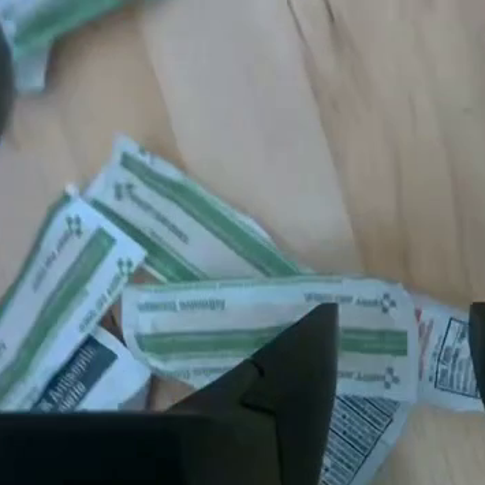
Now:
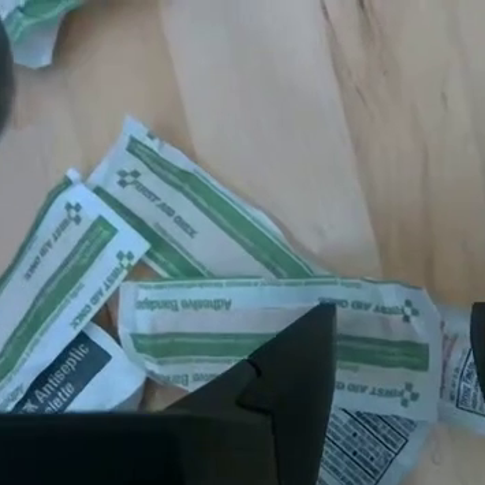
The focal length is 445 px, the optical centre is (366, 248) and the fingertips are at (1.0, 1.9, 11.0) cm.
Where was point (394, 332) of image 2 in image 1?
[375, 322]
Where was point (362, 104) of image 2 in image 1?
[337, 113]
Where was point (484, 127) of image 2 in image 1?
[449, 130]
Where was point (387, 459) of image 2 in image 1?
[374, 437]
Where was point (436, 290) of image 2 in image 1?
[411, 282]
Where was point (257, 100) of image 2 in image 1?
[240, 113]
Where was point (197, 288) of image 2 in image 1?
[193, 290]
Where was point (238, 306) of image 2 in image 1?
[232, 305]
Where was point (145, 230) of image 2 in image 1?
[142, 238]
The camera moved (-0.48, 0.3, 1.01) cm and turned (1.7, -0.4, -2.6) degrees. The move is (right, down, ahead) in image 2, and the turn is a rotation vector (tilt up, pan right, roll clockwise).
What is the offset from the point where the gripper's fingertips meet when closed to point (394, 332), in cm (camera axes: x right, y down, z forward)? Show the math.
In image 1: (375, 322)
Lens distortion: small
With the camera's turn undone = (375, 322) rotated by (-1.7, 0.4, 2.6) degrees = (374, 336)
Shift in x = 374 - 394 = -20 px
Pixels from centre = 374 - 366 = 8 px
Depth = (focal length · move right - pixels from centre · move ahead) / shift = (445 · (-0.48) - 8 · 1.01) / (-20) = (-213.6 - 8.08) / (-20) = -221.68 / (-20) = 11.1 cm
Right of the camera = (x - centre x) · depth / focal length = (394 - 366) · 11.1 / 445 = 0.7 cm
Down from the camera = (y - centre y) · depth / focal length = (332 - 248) · 11.1 / 445 = 2.1 cm
Offset = (right, down, depth) - fingertips = (0.7, 2.1, 11.1) - (1.0, 1.9, 11.0) = (-0.3, 0.2, 0.1) cm
Would closing now pinch that exact spot? yes
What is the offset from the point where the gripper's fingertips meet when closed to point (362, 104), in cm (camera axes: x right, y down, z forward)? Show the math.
In image 1: (337, 113)
Lens distortion: small
With the camera's turn undone = (337, 113) rotated by (-1.7, 0.4, 2.6) degrees = (346, 126)
Shift in y = 126 - 104 = 22 px
Pixels from centre = 126 - 248 = -122 px
Depth = (focal length · move down - pixels from centre · move ahead) / shift = (445 · 0.3 - (-122) · 1.01) / 22 = (133.5 - (-123.22)) / 22 = 256.72 / 22 = 11.7 cm
Right of the camera = (x - centre x) · depth / focal length = (362 - 366) · 11.7 / 445 = -0.1 cm
Down from the camera = (y - centre y) · depth / focal length = (104 - 248) · 11.7 / 445 = -3.8 cm
Offset = (right, down, depth) - fingertips = (-0.1, -3.8, 11.7) - (1.0, 1.9, 11.0) = (-1.1, -5.7, 0.7) cm
Would closing now pinch that exact spot? no
